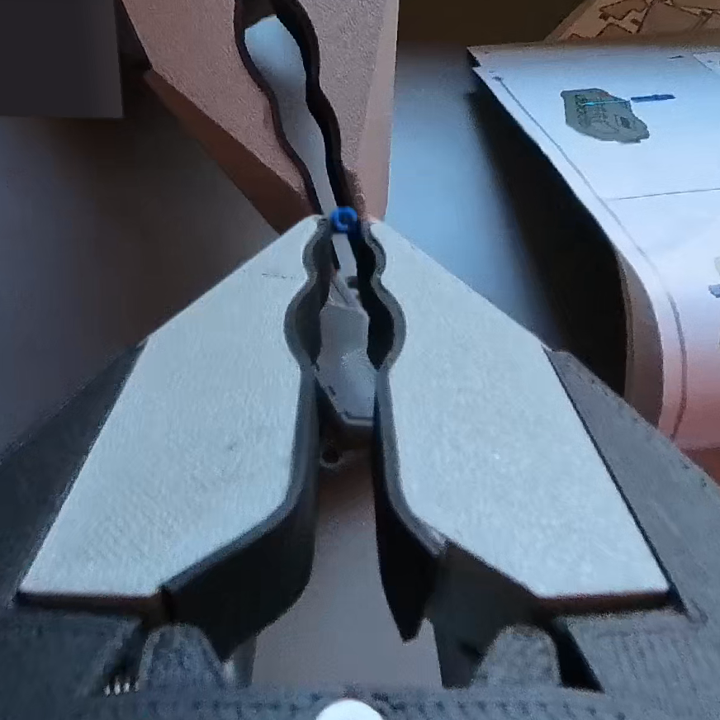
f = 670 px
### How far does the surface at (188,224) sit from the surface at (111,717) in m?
0.187

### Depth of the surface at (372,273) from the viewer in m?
0.116

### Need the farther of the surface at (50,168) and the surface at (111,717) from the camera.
surface at (50,168)

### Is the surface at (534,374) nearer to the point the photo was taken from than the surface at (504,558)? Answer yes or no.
no

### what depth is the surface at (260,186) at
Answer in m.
0.155

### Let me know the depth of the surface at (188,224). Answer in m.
0.221

